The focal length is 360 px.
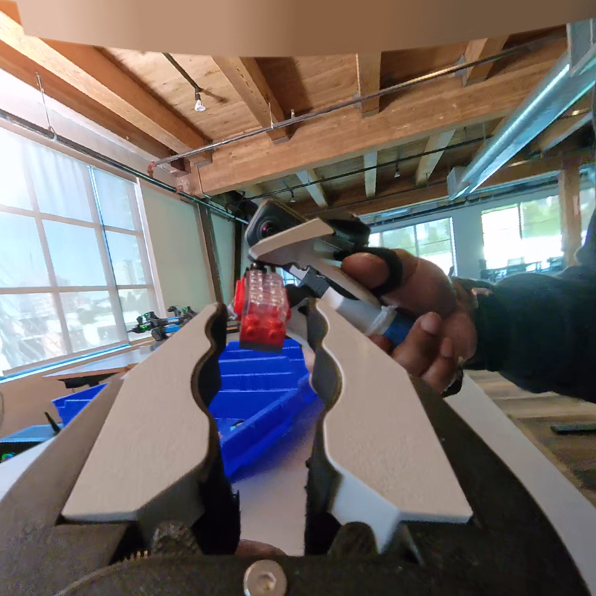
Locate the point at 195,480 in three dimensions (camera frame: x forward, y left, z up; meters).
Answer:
(0.064, 0.020, -0.036)

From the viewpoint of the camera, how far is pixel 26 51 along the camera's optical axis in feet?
9.07

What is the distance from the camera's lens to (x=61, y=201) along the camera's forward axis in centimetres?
345.7

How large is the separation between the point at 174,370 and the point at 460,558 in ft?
0.24

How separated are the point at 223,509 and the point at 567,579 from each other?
0.908 ft

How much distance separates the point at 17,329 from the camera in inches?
107.50

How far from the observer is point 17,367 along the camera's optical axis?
263.6cm

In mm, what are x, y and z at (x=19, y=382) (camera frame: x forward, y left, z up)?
(2530, 2186, -670)

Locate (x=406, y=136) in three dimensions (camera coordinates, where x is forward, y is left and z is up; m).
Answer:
(4.996, -1.337, 1.976)

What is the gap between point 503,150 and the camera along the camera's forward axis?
17.851 ft

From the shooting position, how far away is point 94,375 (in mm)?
2337

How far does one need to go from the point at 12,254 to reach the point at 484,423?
3.59m

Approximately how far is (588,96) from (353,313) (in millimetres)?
6319

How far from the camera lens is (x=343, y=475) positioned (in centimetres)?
6.6

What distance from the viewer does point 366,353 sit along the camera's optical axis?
0.341 ft

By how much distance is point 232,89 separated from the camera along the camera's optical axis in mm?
4375
